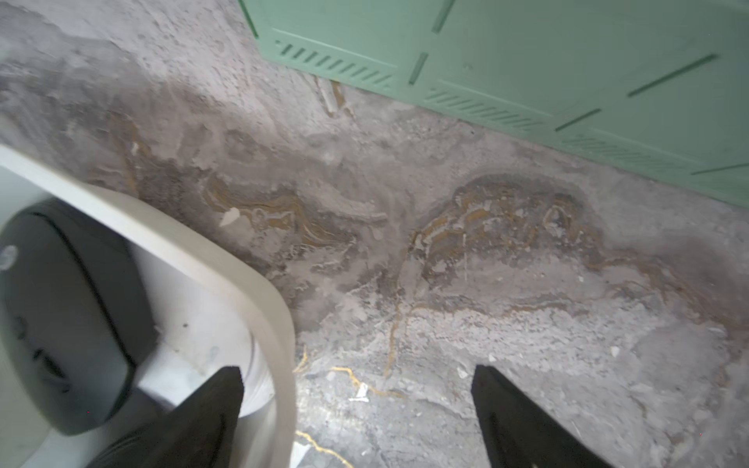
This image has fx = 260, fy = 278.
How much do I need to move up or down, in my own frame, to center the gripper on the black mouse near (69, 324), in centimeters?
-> up: 1.8 centimetres
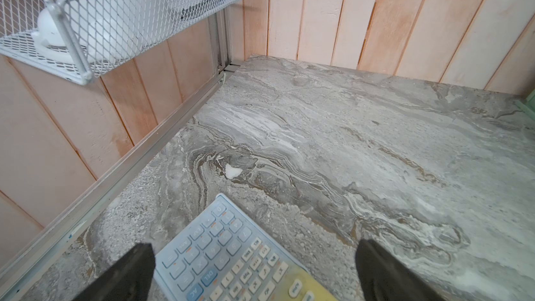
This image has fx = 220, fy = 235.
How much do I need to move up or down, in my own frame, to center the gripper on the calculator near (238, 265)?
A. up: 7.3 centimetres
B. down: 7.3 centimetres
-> B
